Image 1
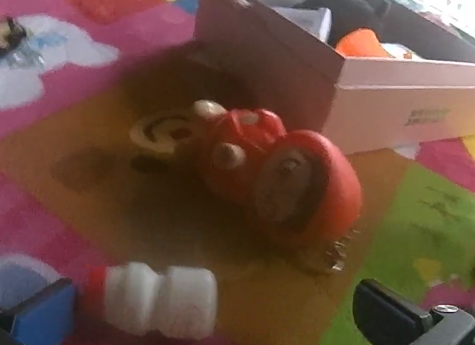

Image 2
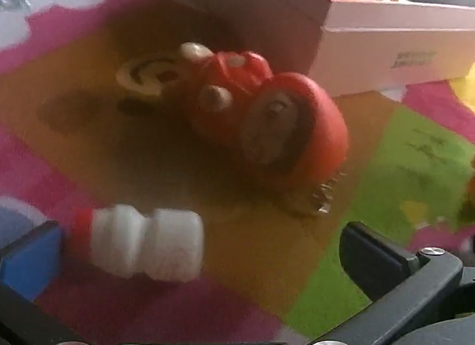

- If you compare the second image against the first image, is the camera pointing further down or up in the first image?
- up
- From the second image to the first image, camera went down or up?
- up
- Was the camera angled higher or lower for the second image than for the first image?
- lower
